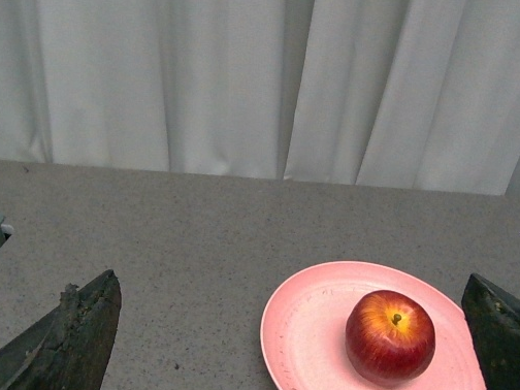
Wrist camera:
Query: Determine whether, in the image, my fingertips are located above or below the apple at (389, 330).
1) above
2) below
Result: 1
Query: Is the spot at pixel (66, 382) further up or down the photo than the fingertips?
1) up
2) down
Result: 2
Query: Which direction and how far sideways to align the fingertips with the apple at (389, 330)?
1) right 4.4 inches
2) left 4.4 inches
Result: 1
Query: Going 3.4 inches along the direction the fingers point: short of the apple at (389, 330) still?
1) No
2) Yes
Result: 2
